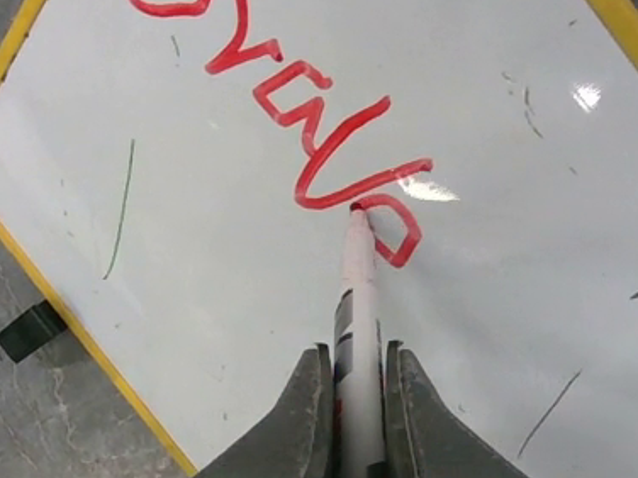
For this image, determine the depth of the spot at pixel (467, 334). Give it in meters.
0.185
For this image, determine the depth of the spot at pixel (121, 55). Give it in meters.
0.211
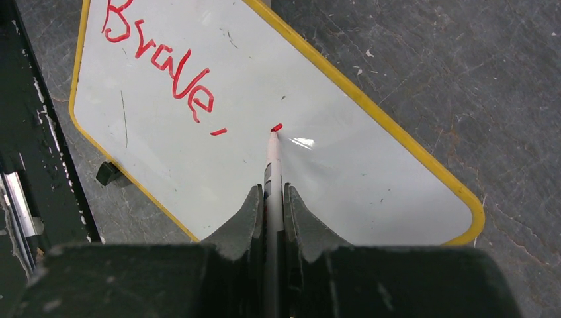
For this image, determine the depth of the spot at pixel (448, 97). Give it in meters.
0.333
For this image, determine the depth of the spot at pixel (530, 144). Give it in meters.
0.333
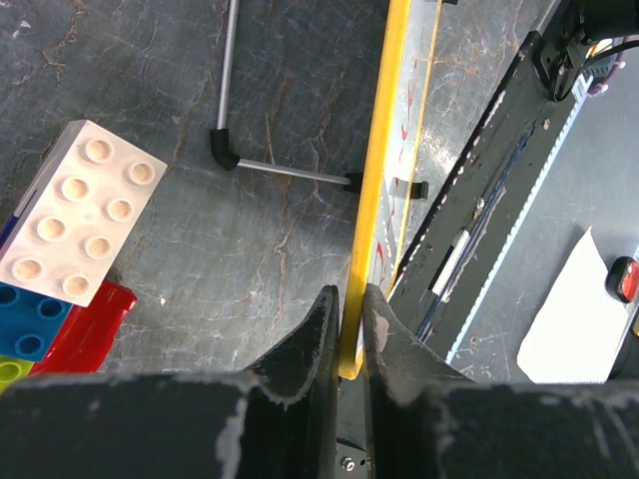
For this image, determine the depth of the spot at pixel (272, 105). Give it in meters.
0.278
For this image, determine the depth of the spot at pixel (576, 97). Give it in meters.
0.478
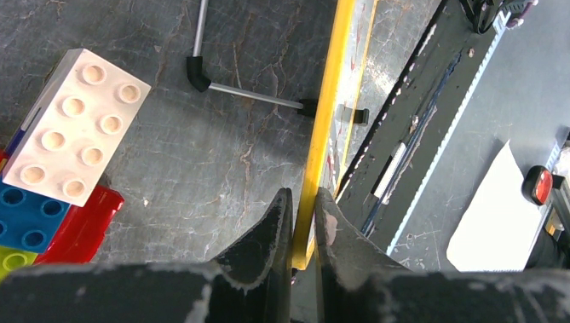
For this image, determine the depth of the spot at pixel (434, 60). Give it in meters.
0.417
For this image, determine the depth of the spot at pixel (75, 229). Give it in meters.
0.213
